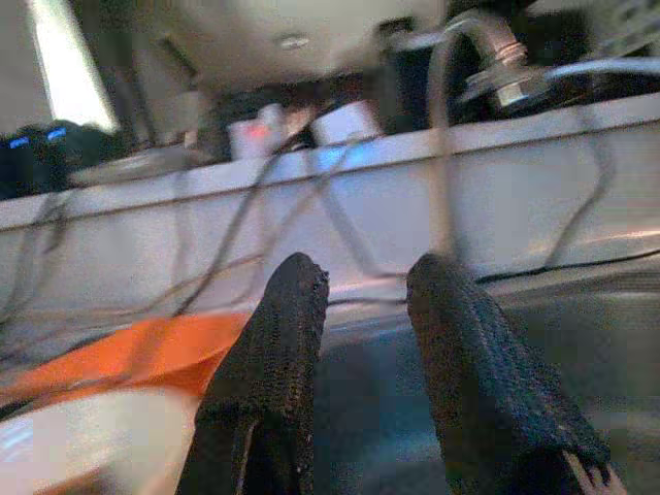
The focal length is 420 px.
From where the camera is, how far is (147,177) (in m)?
0.537

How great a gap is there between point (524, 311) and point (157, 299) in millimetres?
476

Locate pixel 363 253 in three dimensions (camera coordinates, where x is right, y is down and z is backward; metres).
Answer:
(0.042, 0.006, -0.572)

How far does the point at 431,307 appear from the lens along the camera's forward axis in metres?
0.083

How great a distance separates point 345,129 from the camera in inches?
20.37

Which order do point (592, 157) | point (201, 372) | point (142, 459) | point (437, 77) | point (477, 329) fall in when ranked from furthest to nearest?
point (592, 157) > point (437, 77) > point (201, 372) > point (142, 459) > point (477, 329)

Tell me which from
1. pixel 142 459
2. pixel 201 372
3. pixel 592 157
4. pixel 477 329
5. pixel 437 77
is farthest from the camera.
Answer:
pixel 592 157

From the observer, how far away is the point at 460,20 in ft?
1.245

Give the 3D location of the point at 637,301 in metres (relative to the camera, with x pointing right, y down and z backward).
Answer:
(0.354, 0.061, -0.479)

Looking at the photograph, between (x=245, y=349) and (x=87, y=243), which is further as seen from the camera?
(x=87, y=243)

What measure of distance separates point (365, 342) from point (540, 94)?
0.312m

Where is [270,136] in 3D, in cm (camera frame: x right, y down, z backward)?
(-8.1, -14.8, -55.0)

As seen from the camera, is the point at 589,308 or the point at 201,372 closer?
the point at 201,372

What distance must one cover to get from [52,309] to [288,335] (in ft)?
2.076

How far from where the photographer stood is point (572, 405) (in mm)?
60

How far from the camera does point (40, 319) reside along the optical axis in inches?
22.55

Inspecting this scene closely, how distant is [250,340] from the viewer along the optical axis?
0.238ft

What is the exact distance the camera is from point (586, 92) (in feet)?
1.895

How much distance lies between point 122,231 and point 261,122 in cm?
23.9

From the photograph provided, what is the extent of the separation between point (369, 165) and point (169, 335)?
31.6cm

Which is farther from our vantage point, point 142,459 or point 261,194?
point 261,194

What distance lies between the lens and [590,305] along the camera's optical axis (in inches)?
19.58

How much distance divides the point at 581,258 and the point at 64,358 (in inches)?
25.44
